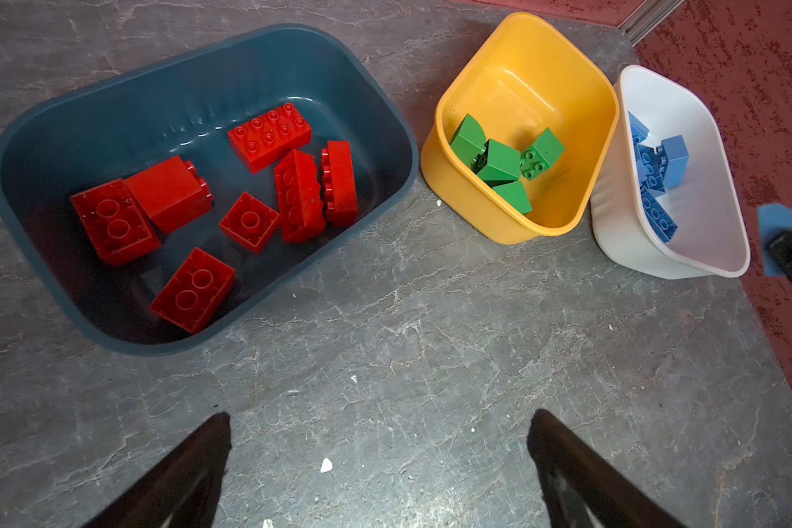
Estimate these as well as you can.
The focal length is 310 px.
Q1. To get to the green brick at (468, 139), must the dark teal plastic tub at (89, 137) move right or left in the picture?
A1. Right.

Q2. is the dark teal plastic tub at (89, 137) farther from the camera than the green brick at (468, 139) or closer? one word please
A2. Closer.

